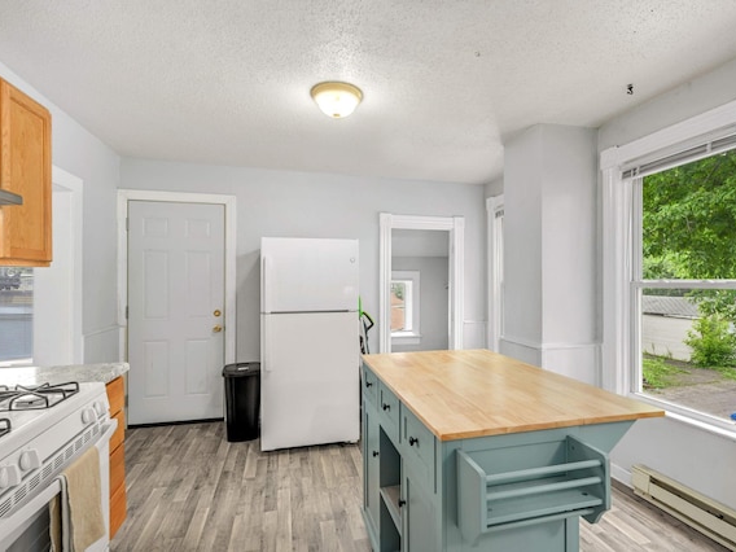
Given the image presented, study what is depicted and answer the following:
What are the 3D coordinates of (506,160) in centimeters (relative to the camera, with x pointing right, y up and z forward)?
(111, 93, 324)

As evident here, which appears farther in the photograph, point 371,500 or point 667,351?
point 667,351

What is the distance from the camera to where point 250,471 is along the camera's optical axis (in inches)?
114

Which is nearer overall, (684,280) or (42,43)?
(42,43)

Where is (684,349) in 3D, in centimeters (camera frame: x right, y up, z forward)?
(189, -44, 237)

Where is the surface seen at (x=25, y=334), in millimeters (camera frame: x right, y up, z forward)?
(-2284, -393, 2800)

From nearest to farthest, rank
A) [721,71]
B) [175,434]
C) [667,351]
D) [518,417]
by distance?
[518,417] < [721,71] < [667,351] < [175,434]

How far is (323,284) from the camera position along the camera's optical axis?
3250 millimetres

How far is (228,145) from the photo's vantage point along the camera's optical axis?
3.36 metres

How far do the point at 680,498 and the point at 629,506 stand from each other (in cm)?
28

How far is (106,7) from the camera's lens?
1673mm

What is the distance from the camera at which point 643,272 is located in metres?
2.63

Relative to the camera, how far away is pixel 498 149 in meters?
3.39

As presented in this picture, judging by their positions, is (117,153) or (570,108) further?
(117,153)

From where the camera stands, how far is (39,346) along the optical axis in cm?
283

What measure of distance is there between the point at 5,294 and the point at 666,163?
13.6 ft

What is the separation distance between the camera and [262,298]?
3.15 meters

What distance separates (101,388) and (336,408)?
185cm

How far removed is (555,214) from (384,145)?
4.69 ft

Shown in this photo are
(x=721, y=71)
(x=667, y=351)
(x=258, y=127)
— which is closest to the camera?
(x=721, y=71)

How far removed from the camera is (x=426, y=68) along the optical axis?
210 centimetres

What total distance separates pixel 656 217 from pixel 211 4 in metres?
2.73

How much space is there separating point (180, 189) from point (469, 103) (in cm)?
272
